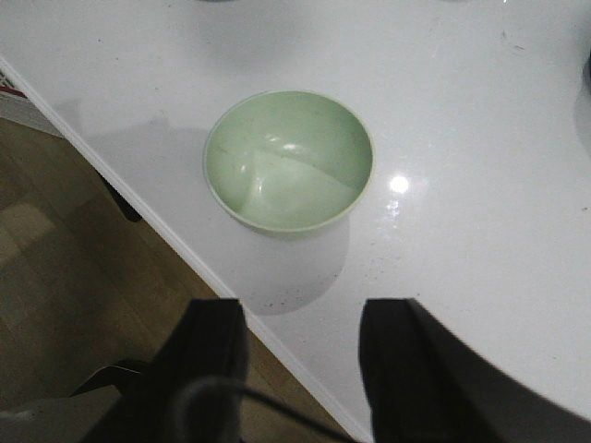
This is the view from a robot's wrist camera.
Operator: So how far away from us is the point at (511, 134) in this picture?
A: 1731 millimeters
B: 866 millimeters
C: 434 millimeters
Robot: C: 434 millimeters
Operator: Given the point at (53, 28) and the point at (508, 278), return the one closer to the camera.
A: the point at (53, 28)
B: the point at (508, 278)
Robot: B: the point at (508, 278)
Operator: So how far away from us is the point at (458, 403) in this picture?
A: 74 millimeters
B: 160 millimeters
Robot: A: 74 millimeters
Operator: Is the point at (331, 221) farther from the camera than the point at (94, 34)?
A: No
B: Yes
Robot: A: No
Operator: what is distance of the point at (553, 329) to the camera
A: 99 millimeters
B: 53 millimeters
C: 186 millimeters
D: 348 millimeters
Robot: D: 348 millimeters
